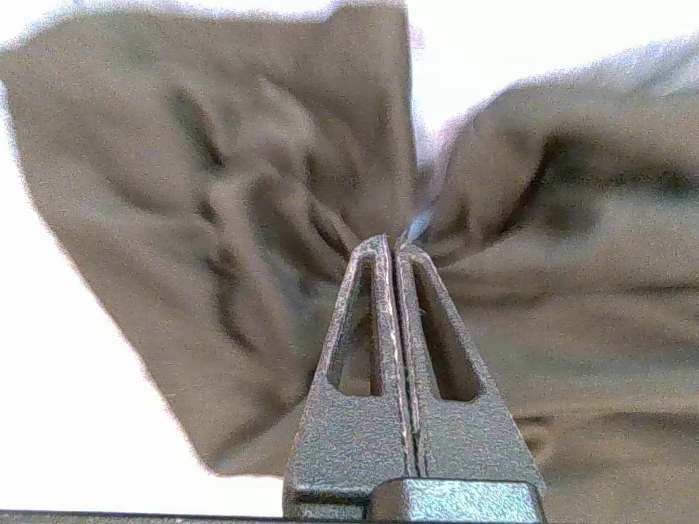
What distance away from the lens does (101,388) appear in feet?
0.533

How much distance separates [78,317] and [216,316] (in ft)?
0.178

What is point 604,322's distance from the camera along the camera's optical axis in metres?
0.147

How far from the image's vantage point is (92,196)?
0.148m

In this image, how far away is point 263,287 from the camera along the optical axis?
142 mm

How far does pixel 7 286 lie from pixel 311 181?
11.3 centimetres

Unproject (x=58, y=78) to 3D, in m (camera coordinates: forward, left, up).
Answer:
(0.144, 0.089, 0.056)

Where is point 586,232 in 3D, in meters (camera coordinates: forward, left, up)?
(0.139, -0.070, 0.009)

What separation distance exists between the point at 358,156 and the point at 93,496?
0.483ft

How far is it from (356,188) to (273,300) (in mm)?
43

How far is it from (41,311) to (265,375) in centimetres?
8.4

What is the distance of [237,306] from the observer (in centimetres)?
14.9

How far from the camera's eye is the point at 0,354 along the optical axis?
6.43 inches

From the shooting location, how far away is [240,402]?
14.8 centimetres

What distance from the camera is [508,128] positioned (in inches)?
5.40

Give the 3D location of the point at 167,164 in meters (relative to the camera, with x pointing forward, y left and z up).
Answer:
(0.147, 0.057, 0.030)

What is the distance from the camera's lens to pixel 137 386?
16.2 cm

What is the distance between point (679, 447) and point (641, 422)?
0.015 m
